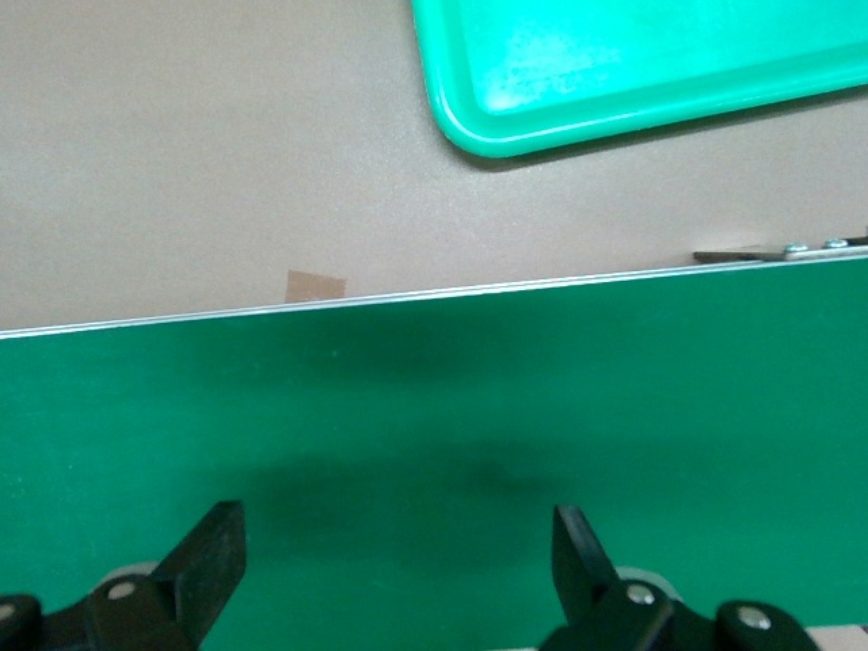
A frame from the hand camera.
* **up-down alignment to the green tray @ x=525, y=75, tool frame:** up: 167 mm
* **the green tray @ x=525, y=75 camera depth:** 243 mm
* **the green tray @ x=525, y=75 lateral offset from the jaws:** right: 53 mm
